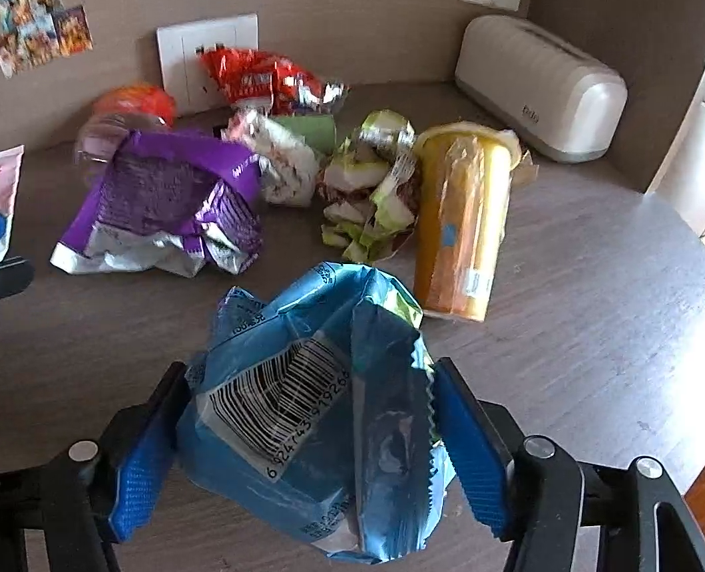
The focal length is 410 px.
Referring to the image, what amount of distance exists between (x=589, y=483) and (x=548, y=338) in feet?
0.489

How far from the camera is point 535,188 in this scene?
0.966ft

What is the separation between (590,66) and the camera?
0.275 m

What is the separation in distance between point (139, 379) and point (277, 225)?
11.7cm

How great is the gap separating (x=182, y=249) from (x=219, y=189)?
34 millimetres

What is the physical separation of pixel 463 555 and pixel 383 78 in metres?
0.396

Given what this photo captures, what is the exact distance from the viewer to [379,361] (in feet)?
0.305

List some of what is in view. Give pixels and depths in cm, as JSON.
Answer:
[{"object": "blue bag", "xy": [312, 416], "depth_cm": 8.5}, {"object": "worktop", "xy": [613, 334], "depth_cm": 21.3}]

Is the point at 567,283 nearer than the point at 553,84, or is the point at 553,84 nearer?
the point at 567,283

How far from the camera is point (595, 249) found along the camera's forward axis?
0.853 feet

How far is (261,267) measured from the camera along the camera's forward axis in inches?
8.34

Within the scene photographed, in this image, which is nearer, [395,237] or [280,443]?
[280,443]

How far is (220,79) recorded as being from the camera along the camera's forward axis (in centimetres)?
26.5

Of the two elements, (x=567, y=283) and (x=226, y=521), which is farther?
(x=567, y=283)

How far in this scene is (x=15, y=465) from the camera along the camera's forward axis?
123 mm

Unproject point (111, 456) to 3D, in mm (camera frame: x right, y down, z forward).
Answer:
(-47, 35, 66)

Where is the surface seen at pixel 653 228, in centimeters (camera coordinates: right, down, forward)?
(27.3, -4.7, 29.2)

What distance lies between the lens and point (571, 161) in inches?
12.65
